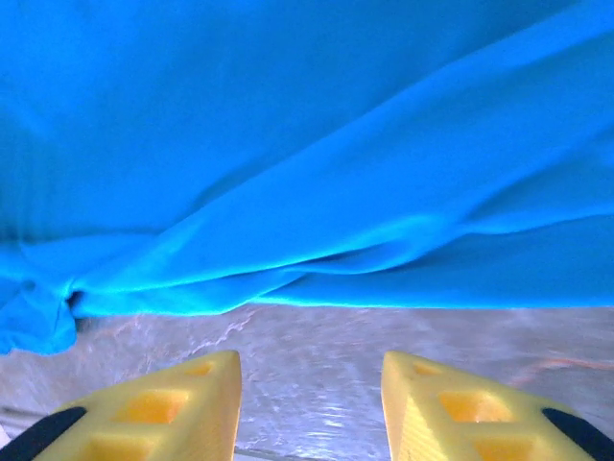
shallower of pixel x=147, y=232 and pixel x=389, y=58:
pixel x=389, y=58
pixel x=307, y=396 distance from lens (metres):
0.223
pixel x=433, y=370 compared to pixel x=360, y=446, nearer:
pixel x=433, y=370
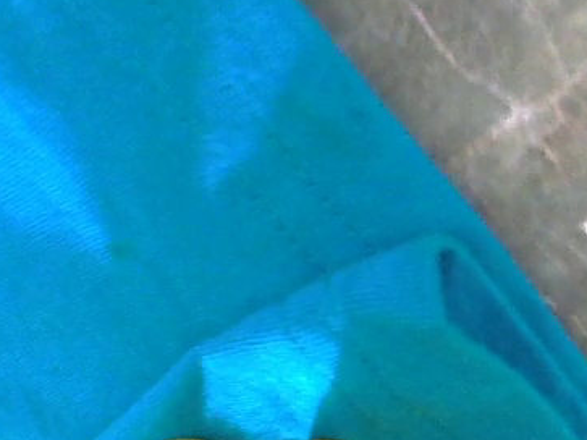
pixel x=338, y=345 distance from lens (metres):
0.078
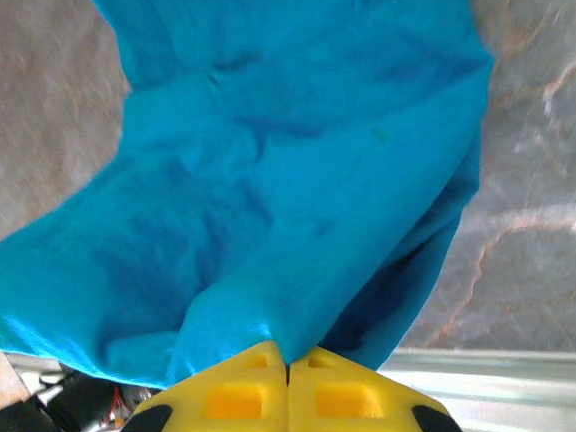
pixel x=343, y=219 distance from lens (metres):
0.187
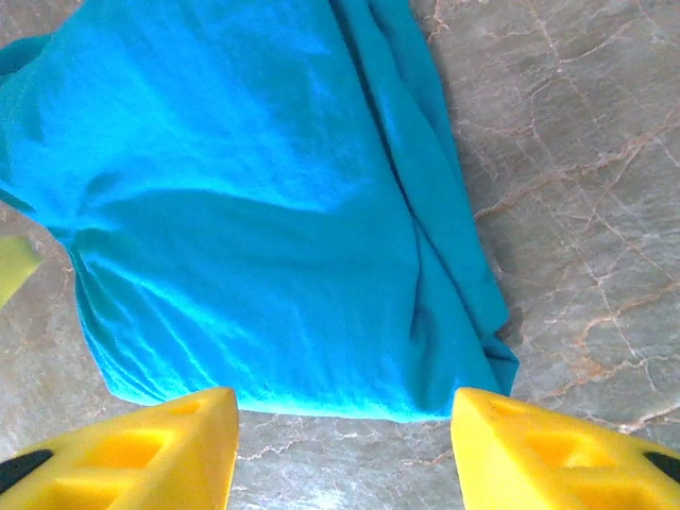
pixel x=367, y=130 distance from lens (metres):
0.139
